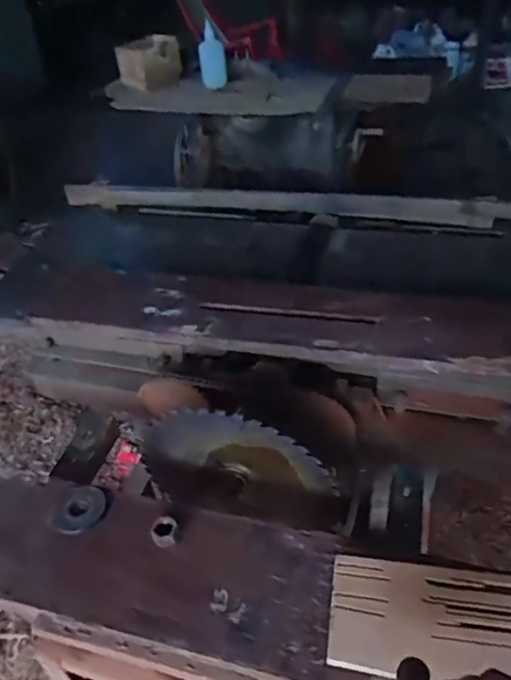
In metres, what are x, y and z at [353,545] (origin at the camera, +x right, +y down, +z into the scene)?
(0.125, 0.262, 0.704)

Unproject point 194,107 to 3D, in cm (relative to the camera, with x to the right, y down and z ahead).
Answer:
(-20.0, -76.1, 182.1)

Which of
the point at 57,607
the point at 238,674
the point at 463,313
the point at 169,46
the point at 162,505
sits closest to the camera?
the point at 238,674

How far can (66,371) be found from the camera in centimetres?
121.2

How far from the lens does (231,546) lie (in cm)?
72.6

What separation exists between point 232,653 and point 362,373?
1.791 feet

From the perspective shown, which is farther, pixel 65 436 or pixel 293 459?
pixel 65 436

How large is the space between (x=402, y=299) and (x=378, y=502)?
40.3 cm

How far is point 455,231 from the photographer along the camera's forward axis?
1445mm

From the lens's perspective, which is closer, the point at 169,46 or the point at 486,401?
the point at 486,401

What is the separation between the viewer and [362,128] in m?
2.039

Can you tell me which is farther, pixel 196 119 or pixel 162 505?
pixel 196 119

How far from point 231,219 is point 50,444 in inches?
42.88

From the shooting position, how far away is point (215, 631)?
64.7 centimetres

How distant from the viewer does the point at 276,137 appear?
1.888 m

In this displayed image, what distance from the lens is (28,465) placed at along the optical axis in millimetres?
1971

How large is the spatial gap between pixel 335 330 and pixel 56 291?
0.662 m

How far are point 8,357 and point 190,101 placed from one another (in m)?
1.334

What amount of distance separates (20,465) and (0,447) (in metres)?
0.126

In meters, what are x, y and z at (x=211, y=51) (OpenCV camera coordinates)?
(-0.137, -0.907, 1.745)

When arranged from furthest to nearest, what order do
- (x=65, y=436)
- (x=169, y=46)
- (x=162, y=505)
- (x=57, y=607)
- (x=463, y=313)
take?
(x=65, y=436), (x=169, y=46), (x=463, y=313), (x=162, y=505), (x=57, y=607)

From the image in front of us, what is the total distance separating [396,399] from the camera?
1011 mm

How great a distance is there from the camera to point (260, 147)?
1963 millimetres
